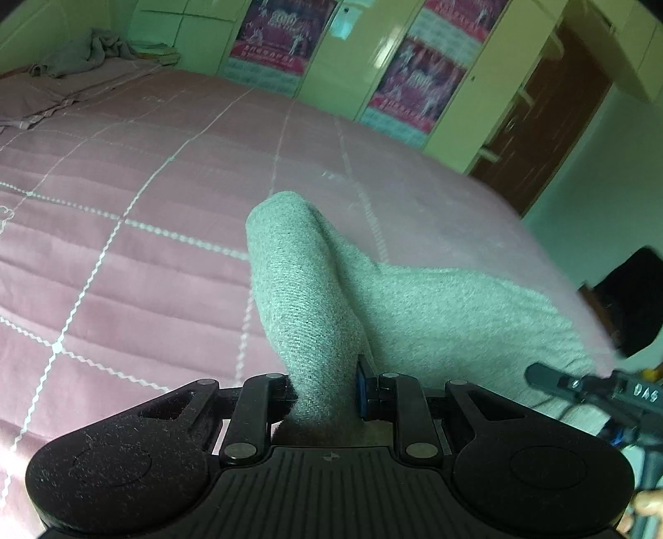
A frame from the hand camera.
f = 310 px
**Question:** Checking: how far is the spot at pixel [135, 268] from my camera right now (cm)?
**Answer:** About 23cm.

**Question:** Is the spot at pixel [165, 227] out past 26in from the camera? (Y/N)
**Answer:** N

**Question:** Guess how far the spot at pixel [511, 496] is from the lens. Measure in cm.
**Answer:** Roughly 4cm.

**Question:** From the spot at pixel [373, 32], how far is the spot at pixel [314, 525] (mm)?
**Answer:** They're about 1673mm apart.

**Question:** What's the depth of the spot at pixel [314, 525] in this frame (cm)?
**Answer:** Somewhere near 4cm.

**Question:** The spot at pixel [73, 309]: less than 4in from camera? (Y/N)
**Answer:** N

